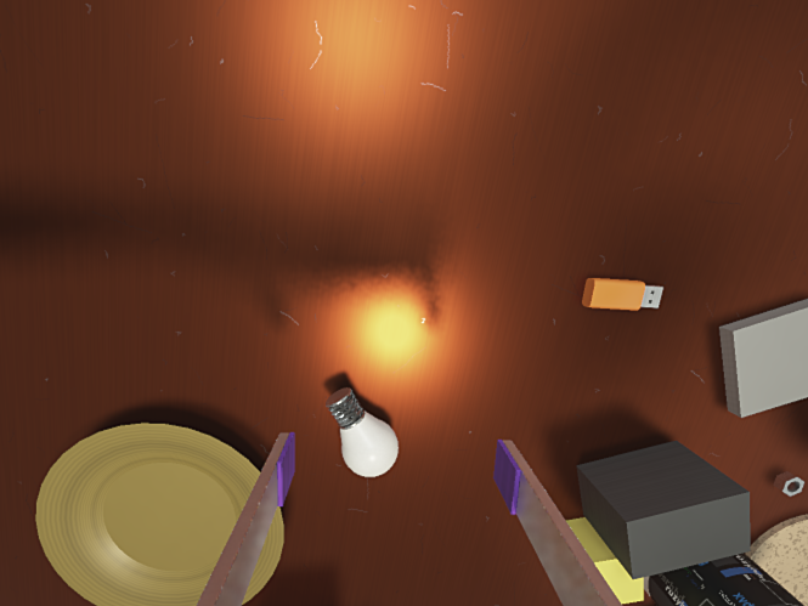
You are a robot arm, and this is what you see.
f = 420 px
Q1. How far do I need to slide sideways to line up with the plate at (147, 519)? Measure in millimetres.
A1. Left 150 millimetres.

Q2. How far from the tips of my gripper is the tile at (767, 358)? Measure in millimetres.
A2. 245 millimetres.

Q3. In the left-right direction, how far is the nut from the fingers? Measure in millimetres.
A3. Right 264 millimetres.

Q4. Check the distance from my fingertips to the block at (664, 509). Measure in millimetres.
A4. 171 millimetres.

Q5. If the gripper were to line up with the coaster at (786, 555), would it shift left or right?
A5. Right.

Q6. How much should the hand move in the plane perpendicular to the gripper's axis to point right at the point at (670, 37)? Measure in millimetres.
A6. Right 139 millimetres, up 175 millimetres.

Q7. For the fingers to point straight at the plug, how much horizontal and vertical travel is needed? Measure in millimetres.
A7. Right 129 millimetres, up 47 millimetres.

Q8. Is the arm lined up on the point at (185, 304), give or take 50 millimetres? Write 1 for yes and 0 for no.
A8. 0

